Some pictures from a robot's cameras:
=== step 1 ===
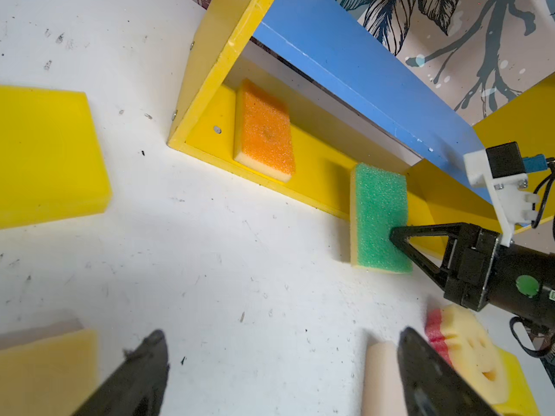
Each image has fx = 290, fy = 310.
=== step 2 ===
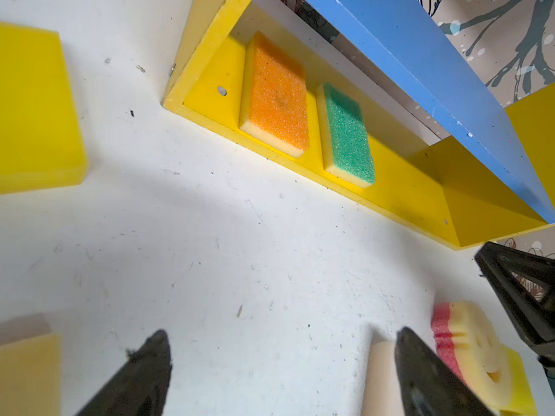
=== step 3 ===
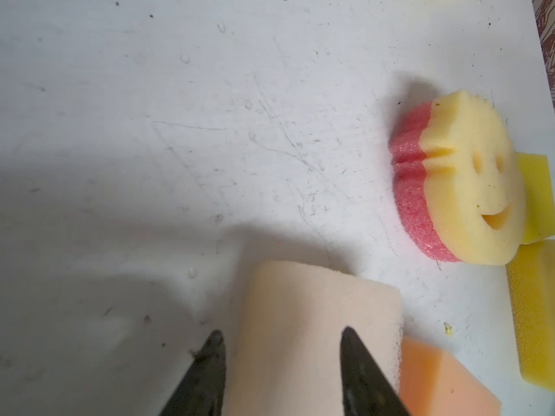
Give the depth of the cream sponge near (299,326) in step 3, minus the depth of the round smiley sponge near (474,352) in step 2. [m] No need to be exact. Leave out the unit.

-0.22

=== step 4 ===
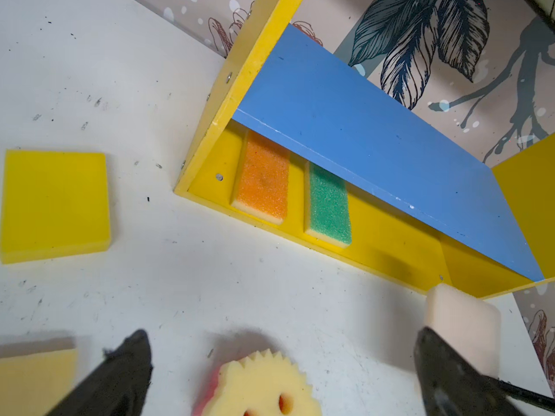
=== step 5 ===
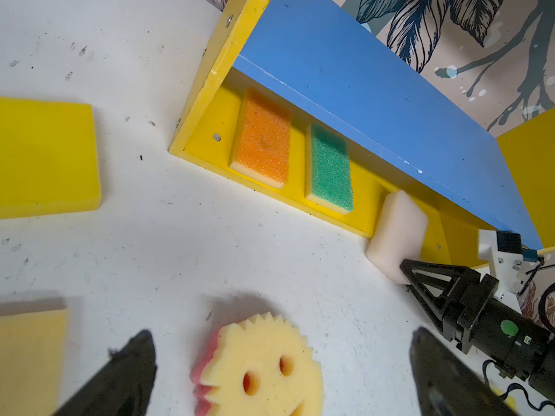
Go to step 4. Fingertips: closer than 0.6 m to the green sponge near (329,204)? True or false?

true

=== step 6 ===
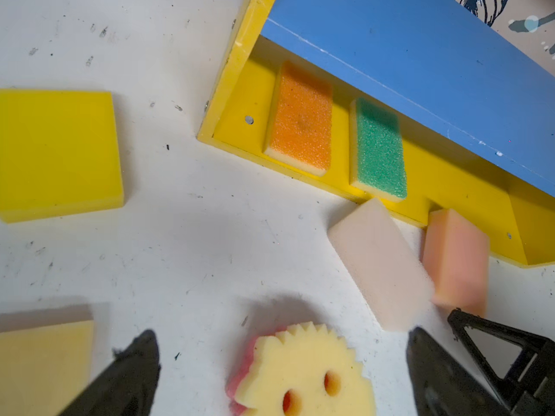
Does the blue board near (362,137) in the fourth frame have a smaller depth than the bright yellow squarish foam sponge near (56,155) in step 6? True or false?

false

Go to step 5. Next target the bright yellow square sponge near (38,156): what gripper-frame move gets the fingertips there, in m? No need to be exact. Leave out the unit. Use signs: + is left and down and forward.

0.18, 0.00, 0.14

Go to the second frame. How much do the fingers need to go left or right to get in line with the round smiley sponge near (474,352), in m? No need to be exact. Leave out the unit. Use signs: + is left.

-0.22

